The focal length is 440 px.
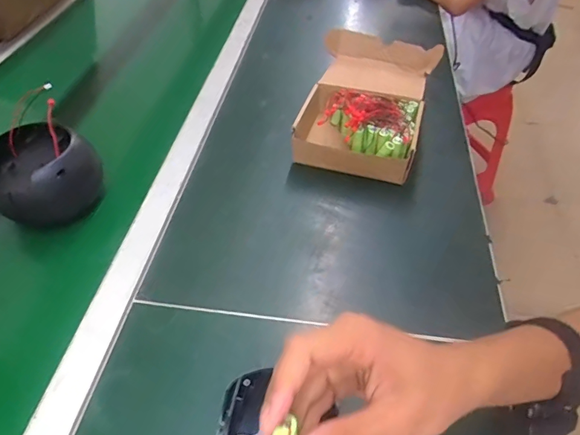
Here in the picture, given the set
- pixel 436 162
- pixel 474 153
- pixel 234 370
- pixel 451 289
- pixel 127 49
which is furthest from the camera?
pixel 127 49

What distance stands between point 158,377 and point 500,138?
129.7cm

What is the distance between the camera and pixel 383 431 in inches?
9.86

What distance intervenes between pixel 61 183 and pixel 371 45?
52.4 cm

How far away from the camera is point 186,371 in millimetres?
432

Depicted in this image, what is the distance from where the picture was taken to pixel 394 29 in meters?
0.946

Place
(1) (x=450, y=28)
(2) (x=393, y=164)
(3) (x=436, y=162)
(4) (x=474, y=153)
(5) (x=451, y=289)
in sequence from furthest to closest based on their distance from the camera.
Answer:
(4) (x=474, y=153)
(1) (x=450, y=28)
(3) (x=436, y=162)
(2) (x=393, y=164)
(5) (x=451, y=289)

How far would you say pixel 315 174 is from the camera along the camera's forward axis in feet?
2.040

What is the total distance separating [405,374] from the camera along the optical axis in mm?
259

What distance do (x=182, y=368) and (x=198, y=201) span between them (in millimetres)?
230

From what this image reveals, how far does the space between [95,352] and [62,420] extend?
6.4cm

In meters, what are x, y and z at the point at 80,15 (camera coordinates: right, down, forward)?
(-0.542, -0.521, 1.137)

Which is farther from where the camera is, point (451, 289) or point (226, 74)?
point (226, 74)

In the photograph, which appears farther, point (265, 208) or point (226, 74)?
point (226, 74)

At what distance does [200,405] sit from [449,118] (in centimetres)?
54.6

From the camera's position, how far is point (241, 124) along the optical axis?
683 millimetres

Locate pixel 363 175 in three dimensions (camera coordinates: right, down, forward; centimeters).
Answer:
(10.1, -5.8, 60.3)

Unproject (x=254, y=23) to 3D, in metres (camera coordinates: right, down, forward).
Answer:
(-0.076, -0.416, 0.941)

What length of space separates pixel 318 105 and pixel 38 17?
68.6 centimetres

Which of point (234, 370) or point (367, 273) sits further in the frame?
point (367, 273)

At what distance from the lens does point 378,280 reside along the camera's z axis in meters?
0.498

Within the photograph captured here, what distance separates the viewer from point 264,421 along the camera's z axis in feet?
0.794

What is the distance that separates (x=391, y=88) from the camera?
0.759 metres
